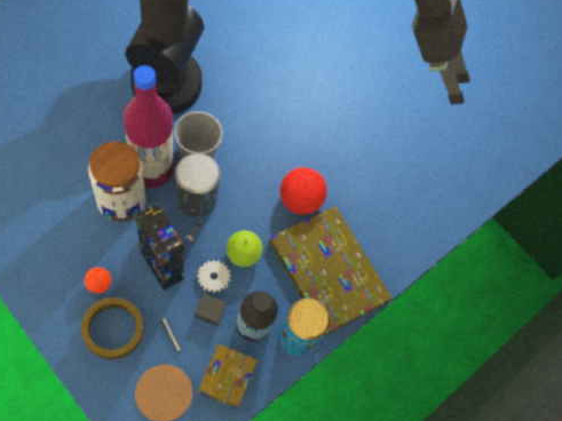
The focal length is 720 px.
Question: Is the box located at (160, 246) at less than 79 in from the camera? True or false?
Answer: true

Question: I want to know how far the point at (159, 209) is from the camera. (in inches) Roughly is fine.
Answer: 43

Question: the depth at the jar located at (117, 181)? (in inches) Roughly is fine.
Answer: 44

